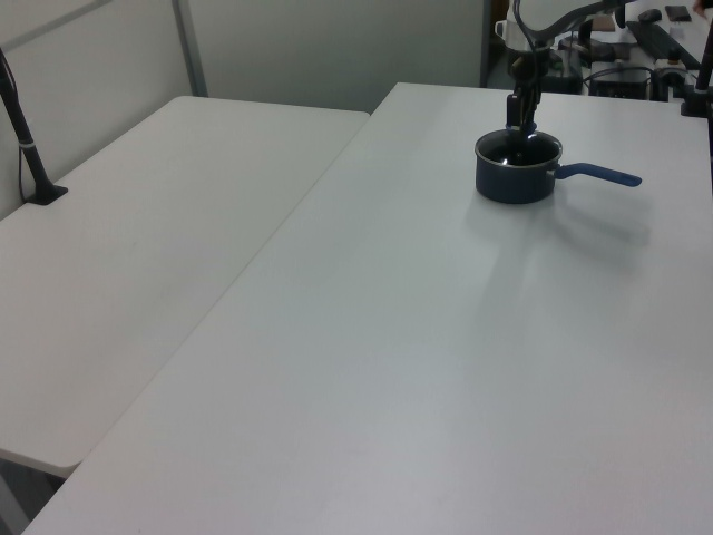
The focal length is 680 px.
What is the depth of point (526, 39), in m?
1.201
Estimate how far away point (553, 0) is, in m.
1.041
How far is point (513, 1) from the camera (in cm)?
118.4
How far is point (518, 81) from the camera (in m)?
1.257
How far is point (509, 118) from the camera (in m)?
1.281
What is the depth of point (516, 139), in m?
1.322
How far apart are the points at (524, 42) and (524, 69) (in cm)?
5.1
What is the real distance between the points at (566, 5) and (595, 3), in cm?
4.4
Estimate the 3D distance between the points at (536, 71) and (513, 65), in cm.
4.4
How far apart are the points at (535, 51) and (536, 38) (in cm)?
12.9
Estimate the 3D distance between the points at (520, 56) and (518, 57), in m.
0.015
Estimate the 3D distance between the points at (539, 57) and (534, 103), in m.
0.118
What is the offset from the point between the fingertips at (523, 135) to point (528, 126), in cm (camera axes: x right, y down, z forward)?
1.5, -2.1, 1.4
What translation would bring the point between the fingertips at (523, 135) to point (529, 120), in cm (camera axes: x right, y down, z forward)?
1.5, -3.0, 0.6
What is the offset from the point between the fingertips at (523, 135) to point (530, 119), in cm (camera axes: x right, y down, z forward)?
1.7, -3.2, 0.4
